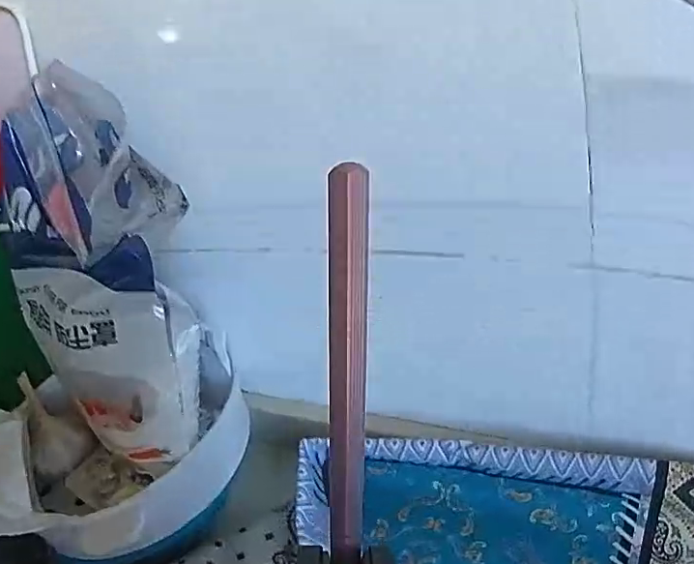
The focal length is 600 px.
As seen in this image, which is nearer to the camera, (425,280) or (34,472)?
(425,280)

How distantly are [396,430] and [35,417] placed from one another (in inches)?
10.29

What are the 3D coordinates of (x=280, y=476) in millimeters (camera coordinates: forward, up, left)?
(415, -140, 48)

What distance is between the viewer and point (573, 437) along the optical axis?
12.96 inches

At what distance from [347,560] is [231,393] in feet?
0.883

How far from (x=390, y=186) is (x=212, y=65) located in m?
0.119

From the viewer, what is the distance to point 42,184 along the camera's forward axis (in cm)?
25.7

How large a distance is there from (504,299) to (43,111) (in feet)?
0.830

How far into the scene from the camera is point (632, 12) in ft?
0.674

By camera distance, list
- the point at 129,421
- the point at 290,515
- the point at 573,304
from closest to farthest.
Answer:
the point at 573,304, the point at 129,421, the point at 290,515

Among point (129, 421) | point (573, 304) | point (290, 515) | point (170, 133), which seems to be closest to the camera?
point (573, 304)

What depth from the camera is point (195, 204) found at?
37.2 cm

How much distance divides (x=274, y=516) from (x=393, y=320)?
0.525ft

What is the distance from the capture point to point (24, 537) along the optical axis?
1.053 feet

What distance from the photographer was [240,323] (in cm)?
41.4

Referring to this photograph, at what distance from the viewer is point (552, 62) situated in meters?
0.234

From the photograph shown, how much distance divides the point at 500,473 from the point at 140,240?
0.245m

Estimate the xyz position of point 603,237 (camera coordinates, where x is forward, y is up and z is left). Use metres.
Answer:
(0.264, 0.025, -0.120)

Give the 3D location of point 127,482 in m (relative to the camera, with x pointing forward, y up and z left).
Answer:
(0.351, -0.124, 0.143)

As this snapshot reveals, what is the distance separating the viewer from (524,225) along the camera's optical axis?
28.2cm

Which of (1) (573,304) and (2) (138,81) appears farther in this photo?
(2) (138,81)

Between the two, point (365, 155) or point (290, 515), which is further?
point (290, 515)

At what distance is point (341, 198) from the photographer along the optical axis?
10.0 cm
